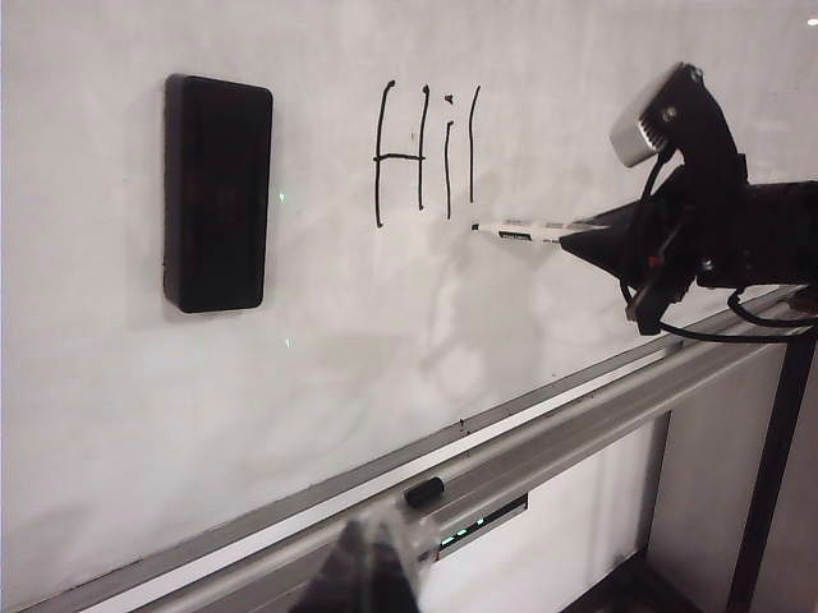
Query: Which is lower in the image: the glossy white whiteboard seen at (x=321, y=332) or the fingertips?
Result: the fingertips
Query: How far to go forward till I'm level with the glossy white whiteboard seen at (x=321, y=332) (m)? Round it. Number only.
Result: 0.29
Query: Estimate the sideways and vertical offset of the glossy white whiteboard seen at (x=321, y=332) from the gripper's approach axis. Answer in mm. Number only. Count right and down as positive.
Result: -63, 135
